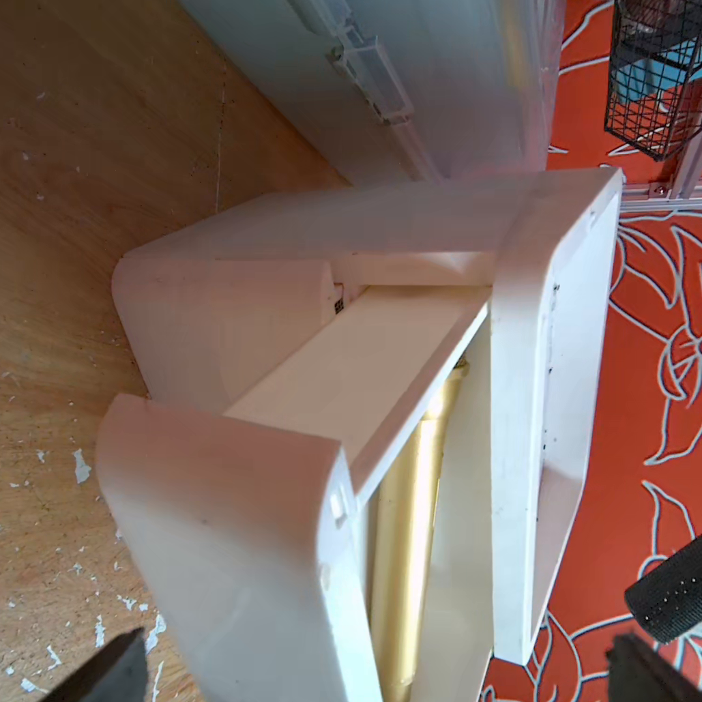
is the gold microphone seen at (x=411, y=483) left of the jaws
No.
How far from the camera would you say the gold microphone seen at (x=411, y=483) is? Round it.
Roughly 25 cm.
